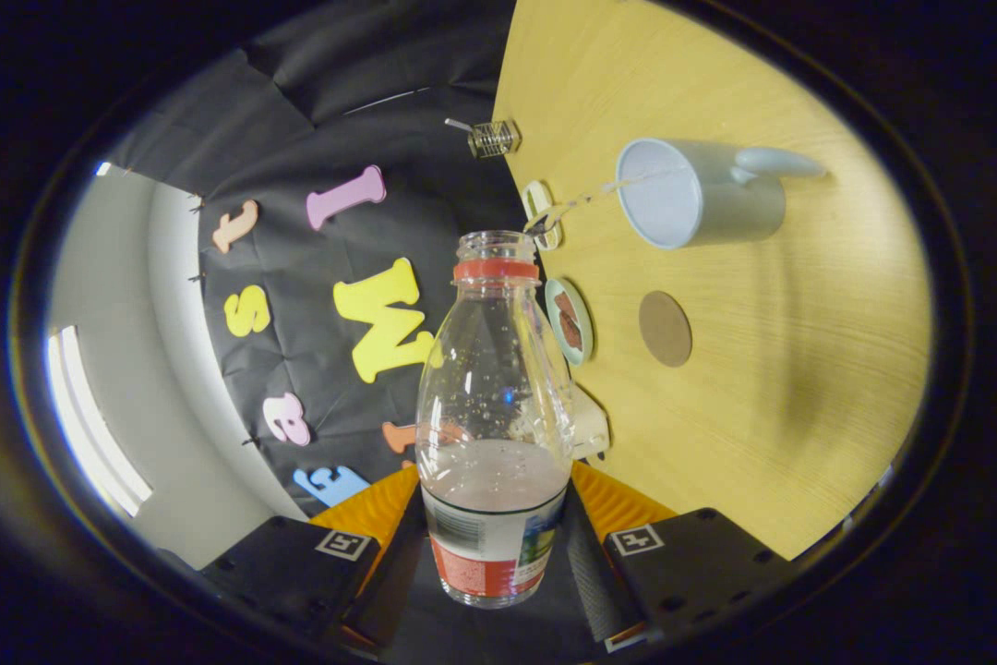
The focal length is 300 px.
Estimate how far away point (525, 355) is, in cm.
9.8
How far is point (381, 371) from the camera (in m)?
0.910
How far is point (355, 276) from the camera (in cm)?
84.8
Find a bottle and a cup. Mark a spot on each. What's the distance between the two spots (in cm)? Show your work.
Bottle: pixel (495, 426), depth ≈ 9.3 cm
Cup: pixel (700, 195), depth ≈ 10.2 cm
Gap in the image plane ≈ 15.0 cm
Depth gap = 10.2 − 9.3 = 0.9 cm
Straight-line distance = √(gap in the image plane² + depth gap²) = √(15.0² + 0.9²) = 15.0 cm
